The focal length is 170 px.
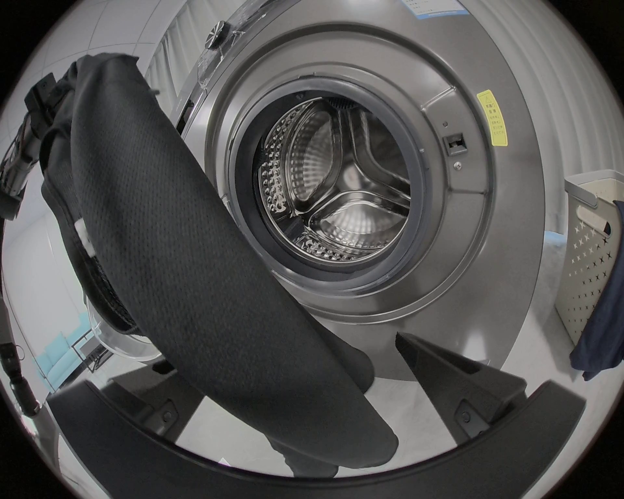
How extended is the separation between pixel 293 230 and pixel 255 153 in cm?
28.2

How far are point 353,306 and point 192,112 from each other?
1.633ft

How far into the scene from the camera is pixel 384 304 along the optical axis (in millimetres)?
248

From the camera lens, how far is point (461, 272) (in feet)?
0.538

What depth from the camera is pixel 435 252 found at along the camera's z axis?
0.176 m

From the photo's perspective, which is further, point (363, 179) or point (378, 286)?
point (363, 179)

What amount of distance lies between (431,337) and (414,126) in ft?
0.982

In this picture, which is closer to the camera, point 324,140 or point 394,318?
point 394,318

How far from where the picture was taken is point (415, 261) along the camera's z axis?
0.632ft

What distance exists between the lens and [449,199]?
0.144 meters

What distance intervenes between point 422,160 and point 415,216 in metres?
0.061

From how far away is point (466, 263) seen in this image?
0.157 meters

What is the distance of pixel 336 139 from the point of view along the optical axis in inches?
16.57

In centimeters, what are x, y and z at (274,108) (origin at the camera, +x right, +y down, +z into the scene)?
(-5.4, -20.2, 19.5)

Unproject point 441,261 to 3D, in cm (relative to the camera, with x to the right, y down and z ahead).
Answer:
(15.8, 1.5, 17.6)

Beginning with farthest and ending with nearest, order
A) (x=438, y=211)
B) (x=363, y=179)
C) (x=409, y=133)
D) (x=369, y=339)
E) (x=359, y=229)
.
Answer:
(x=359, y=229), (x=363, y=179), (x=369, y=339), (x=438, y=211), (x=409, y=133)

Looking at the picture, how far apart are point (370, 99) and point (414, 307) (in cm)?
27.1

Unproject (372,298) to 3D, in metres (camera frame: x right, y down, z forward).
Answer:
(0.095, 0.078, 0.254)

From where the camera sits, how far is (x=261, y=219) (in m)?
0.356

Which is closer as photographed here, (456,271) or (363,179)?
(456,271)

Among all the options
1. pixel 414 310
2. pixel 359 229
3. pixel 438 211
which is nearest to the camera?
pixel 438 211

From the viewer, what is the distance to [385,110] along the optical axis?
13.3 cm

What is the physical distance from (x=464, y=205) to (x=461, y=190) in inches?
0.66
